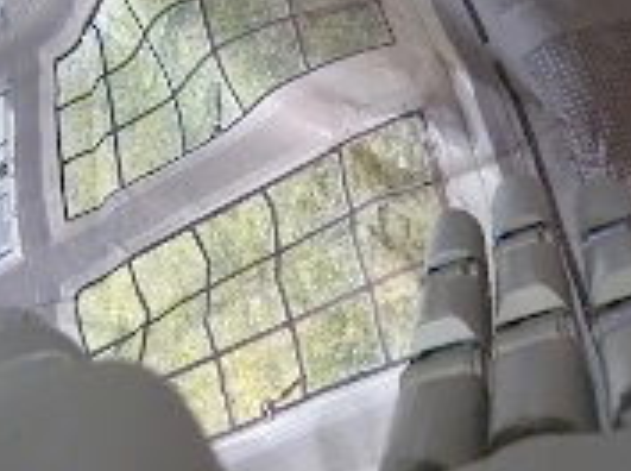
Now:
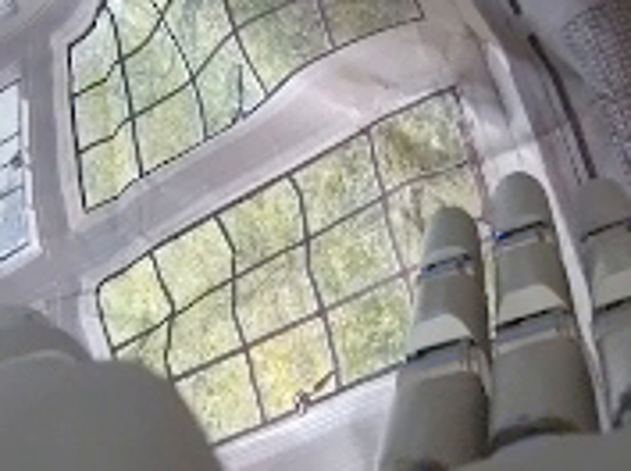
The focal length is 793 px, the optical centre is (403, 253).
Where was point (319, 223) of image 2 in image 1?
[289, 237]
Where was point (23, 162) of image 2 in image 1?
[8, 171]
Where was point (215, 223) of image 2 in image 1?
[191, 234]
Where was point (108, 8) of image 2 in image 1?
[95, 25]
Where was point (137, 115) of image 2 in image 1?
[119, 129]
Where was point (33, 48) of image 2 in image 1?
[22, 61]
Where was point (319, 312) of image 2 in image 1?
[287, 322]
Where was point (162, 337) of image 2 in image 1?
[137, 344]
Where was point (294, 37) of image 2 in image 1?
[270, 58]
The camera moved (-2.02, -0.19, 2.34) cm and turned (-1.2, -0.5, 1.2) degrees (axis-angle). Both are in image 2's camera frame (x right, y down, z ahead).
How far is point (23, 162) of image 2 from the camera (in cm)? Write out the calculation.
Same point in image 1: (8, 171)
Lens distortion: small, but non-square pixels can throw off triangulation
Depth by eye ≈ 73.1 cm
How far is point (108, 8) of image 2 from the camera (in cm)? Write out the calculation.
Same point in image 1: (95, 25)
Lens distortion: small, but non-square pixels can throw off triangulation
Depth by eye ≈ 70.3 cm
